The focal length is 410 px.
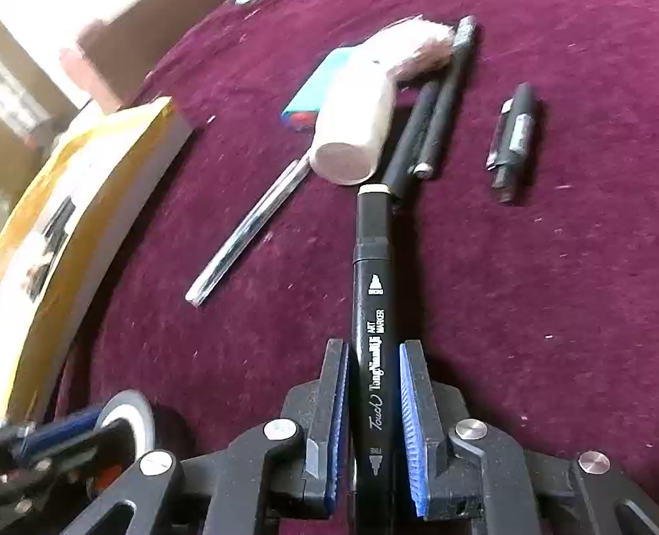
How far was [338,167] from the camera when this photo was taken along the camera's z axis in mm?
173

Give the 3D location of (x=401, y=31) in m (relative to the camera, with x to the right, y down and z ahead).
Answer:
(0.035, -0.121, 0.182)

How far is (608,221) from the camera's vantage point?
0.116m

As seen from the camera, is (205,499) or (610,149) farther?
(610,149)

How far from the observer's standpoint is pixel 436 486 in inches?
2.51

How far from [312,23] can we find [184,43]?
0.950ft

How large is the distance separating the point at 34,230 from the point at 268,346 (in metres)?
0.338

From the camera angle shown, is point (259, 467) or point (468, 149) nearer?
point (259, 467)

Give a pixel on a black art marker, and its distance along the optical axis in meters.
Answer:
(373, 354), 0.111 meters

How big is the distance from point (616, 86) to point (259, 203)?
0.186m

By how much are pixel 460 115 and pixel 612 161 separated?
3.01 inches

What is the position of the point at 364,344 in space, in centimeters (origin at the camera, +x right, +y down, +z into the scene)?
(1.0, 2.2, 11.4)

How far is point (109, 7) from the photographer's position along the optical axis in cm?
109.0

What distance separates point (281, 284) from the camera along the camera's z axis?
17.0 cm

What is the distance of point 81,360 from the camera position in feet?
0.700

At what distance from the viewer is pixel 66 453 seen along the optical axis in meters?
0.128

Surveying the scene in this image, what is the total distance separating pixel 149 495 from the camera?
0.059 metres
